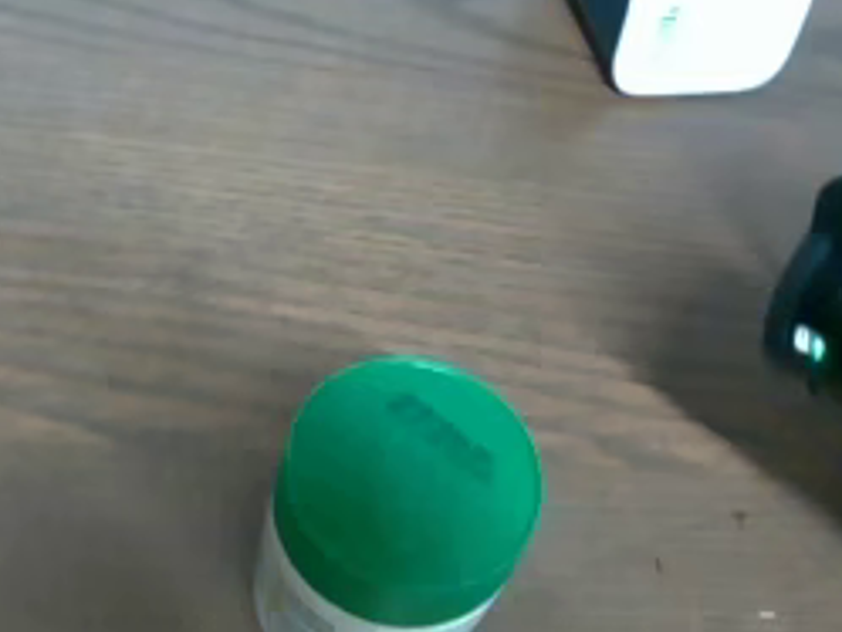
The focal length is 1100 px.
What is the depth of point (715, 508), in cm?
37.8
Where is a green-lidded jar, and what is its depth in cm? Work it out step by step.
Position in the image: (404, 512)
Endpoints: (280, 473), (501, 583)
Apparent size = sqrt((501 - 280)^2 + (583 - 473)^2) = 247 px
True size ≈ 6.0 cm
Depth = focal length * true size / apparent size = 1100 * 6.0 / 247 = 26.7 cm
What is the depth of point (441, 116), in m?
0.47
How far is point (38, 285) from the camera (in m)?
0.39
